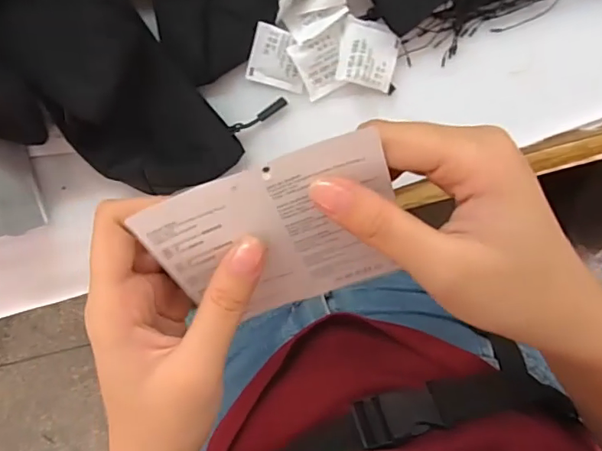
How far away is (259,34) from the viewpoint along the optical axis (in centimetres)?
35.6

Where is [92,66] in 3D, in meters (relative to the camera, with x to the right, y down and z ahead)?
(-0.134, -0.102, 0.317)

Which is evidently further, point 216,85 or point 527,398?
point 216,85

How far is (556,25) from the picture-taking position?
1.200 feet

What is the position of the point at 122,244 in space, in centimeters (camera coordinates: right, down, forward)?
(-7.2, 0.8, 19.9)

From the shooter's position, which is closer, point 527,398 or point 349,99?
point 527,398

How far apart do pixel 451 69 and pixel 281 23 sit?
5.04 inches

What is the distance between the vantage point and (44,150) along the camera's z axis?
1.263 feet

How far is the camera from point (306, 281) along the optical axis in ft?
0.79

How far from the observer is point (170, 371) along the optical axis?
0.645 ft

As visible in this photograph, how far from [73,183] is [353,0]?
253mm

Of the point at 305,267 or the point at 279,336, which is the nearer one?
the point at 305,267

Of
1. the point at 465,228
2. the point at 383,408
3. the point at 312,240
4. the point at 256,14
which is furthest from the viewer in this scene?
the point at 256,14

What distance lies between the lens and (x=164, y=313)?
22.9cm

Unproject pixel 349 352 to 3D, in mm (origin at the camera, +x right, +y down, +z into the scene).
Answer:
(32, 85, 340)

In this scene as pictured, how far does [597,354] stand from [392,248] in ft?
0.32

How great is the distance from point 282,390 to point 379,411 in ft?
0.23

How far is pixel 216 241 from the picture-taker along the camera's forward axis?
0.21 metres

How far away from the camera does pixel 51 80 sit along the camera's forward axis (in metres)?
0.32

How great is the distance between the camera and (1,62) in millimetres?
300

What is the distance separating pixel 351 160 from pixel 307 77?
0.635 ft

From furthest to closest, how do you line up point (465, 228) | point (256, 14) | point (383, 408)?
point (256, 14)
point (383, 408)
point (465, 228)

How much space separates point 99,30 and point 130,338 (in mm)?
209
